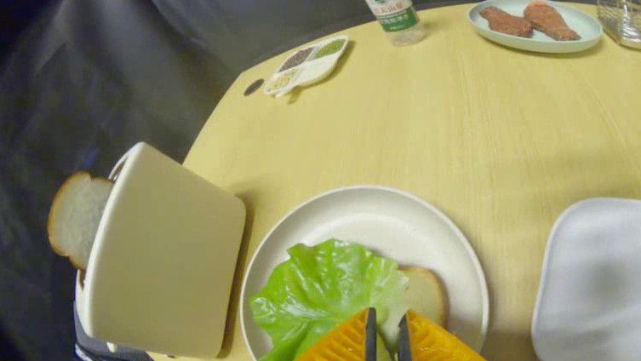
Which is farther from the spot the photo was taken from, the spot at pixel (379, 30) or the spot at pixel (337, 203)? the spot at pixel (379, 30)
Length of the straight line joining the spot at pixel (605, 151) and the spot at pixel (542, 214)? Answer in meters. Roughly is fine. roughly 0.11 meters
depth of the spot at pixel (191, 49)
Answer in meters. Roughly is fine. roughly 0.74 meters
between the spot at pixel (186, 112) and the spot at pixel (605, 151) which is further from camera the spot at pixel (186, 112)
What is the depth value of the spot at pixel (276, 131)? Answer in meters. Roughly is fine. roughly 0.43 meters
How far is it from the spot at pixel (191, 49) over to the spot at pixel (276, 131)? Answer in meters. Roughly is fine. roughly 0.63 meters
